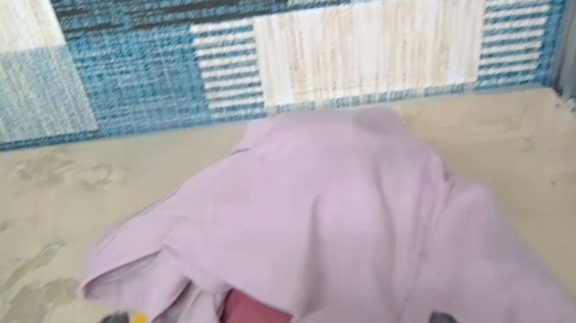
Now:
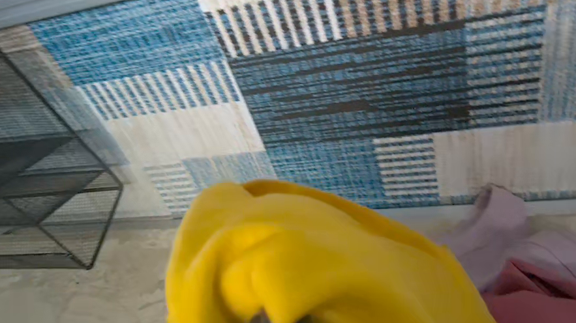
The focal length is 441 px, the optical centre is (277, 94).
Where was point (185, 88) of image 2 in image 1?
out of view
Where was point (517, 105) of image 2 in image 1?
out of view
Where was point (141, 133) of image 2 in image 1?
out of view
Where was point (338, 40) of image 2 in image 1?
out of view
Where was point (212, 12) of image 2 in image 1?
out of view
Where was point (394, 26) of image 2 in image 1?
out of view
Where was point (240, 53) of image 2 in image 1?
out of view
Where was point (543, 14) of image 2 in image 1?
out of view
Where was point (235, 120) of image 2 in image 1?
out of view
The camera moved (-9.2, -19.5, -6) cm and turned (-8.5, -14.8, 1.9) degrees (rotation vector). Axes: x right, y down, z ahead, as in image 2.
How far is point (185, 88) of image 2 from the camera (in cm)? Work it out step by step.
In image 1: out of view, so can't triangulate
Depth by eye ≈ 54.1 cm
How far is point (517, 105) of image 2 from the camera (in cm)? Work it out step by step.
In image 1: out of view, so can't triangulate
Depth by eye ≈ 47.3 cm
